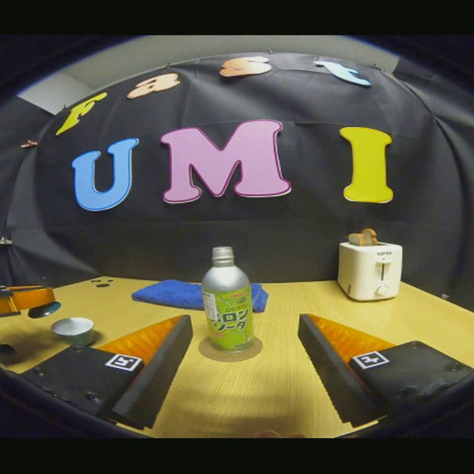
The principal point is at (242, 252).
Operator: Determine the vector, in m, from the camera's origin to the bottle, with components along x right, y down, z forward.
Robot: (-0.019, 0.043, 0.231)
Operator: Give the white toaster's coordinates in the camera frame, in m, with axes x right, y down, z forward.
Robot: (0.279, 0.023, 0.372)
